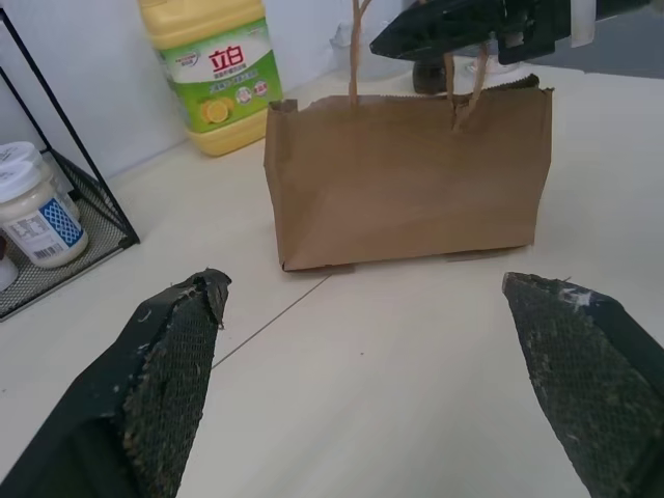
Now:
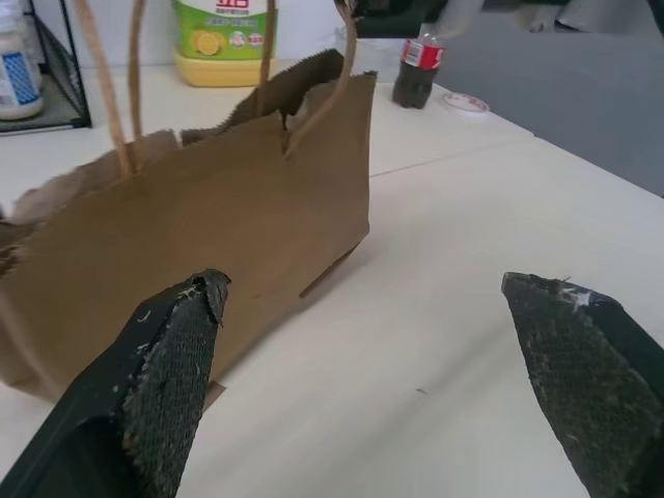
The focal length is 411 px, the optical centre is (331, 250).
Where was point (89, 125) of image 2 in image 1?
[137, 240]
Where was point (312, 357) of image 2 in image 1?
[479, 449]
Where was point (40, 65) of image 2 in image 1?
[71, 193]
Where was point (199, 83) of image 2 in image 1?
[221, 152]
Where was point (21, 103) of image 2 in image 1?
[69, 245]
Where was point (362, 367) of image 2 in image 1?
[540, 444]
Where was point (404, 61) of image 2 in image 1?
hidden
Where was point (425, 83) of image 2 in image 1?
[444, 65]
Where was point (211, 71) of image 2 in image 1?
[228, 136]
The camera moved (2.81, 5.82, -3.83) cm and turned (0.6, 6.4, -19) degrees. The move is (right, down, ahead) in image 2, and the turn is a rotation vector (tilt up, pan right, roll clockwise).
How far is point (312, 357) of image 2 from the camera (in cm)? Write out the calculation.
Same point in image 1: (479, 449)
Lens distortion: small
With the camera's turn undone = (479, 449) rotated by (-0.6, -6.4, 19) degrees = (359, 479)
Shift in y = 479 - 357 = 122 px
Pixels from centre = 479 - 250 = 229 px
Depth = (focal length · move down - pixels from centre · move ahead) / shift = (411 · 5.82 - 229 · (-3.83)) / 122 = (2392.02 - (-877.07)) / 122 = 3269.09 / 122 = 26.8 cm
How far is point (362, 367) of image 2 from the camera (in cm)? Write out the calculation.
Same point in image 1: (540, 444)
Lens distortion: small
With the camera's turn undone = (540, 444) rotated by (-0.6, -6.4, 19) degrees = (416, 490)
Shift in y = 490 - 367 = 123 px
Pixels from centre = 490 - 250 = 240 px
Depth = (focal length · move down - pixels from centre · move ahead) / shift = (411 · 5.82 - 240 · (-3.83)) / 123 = (2392.02 - (-919.2)) / 123 = 3311.22 / 123 = 26.9 cm
